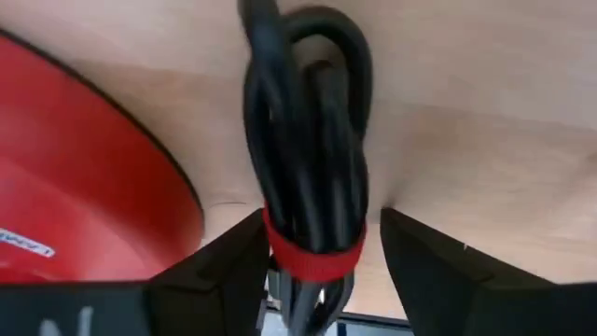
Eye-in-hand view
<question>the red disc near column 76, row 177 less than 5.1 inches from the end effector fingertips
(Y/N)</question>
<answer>Y</answer>
